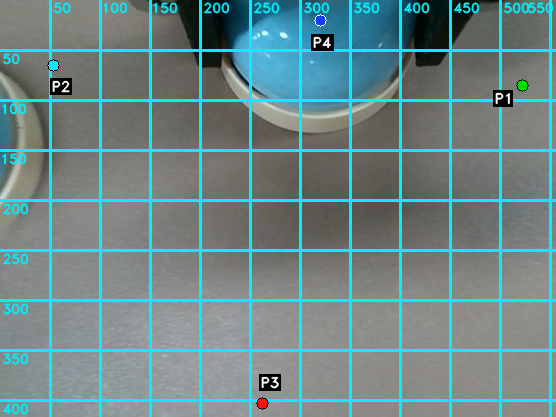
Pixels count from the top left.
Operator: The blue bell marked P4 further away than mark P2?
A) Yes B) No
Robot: B
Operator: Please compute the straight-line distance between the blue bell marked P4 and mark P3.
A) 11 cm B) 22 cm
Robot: A
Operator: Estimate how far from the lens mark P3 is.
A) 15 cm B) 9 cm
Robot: A
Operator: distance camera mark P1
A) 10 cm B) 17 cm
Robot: B
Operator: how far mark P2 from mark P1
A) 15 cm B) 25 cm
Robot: A
